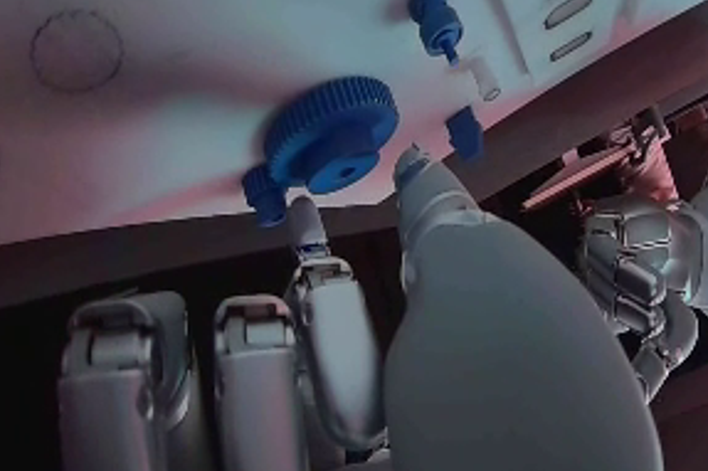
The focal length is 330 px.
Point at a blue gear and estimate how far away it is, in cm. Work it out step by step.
Position in the image: (331, 136)
Endpoints: (271, 167), (394, 105)
Span in pixels = sqrt((394 - 271)^2 + (167 - 105)^2) = 138 px
Real span ≈ 5.4 cm
Distance = focal length * real span / span in pixels = 330 * 5.4 / 138 = 12.9 cm
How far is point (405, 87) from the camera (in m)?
0.146
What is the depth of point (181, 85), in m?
0.080
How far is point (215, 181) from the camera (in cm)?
13.7
